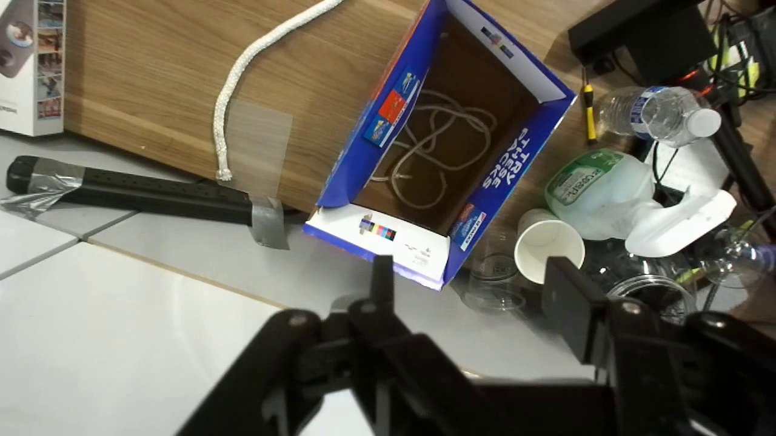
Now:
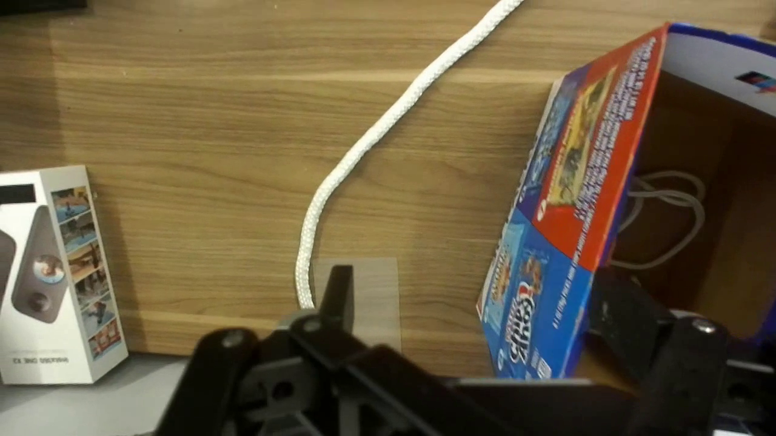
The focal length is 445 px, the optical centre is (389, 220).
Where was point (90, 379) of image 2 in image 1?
[31, 133]
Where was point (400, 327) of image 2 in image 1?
[282, 167]
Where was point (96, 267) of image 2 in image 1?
[56, 50]
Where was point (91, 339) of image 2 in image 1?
[39, 102]
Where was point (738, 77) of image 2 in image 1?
[481, 30]
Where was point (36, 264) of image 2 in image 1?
[10, 27]
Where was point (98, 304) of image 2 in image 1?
[51, 79]
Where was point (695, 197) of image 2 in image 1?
[487, 127]
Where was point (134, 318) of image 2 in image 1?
[76, 103]
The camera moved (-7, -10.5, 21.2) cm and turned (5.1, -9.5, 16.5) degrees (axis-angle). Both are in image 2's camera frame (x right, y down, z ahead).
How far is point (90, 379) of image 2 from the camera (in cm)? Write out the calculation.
In image 1: (31, 133)
Lens distortion: small
With the camera's turn undone = (31, 133) rotated by (-5.1, 9.5, -16.5) degrees = (136, 263)
Disparity in y = 263 - 379 = -116 px
Pixels from centre = 263 - 220 = 43 px
Depth = (focal length * move down - pixels from centre * move ahead) / disparity = (445 * (-10.5) - 43 * 21.2) / (-116) = (-4672.5 - 911.6) / (-116) = -5584.1 / (-116) = 48.1 cm
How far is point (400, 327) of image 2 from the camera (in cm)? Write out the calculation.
In image 1: (282, 167)
Lens distortion: small
With the camera's turn undone = (282, 167) rotated by (-5.1, 9.5, -16.5) degrees = (352, 228)
Disparity in y = 228 - 327 = -99 px
Pixels from centre = 228 - 220 = 8 px
Depth = (focal length * move down - pixels from centre * move ahead) / disparity = (445 * (-10.5) - 8 * 21.2) / (-99) = (-4672.5 - 169.6) / (-99) = -4842.1 / (-99) = 48.9 cm
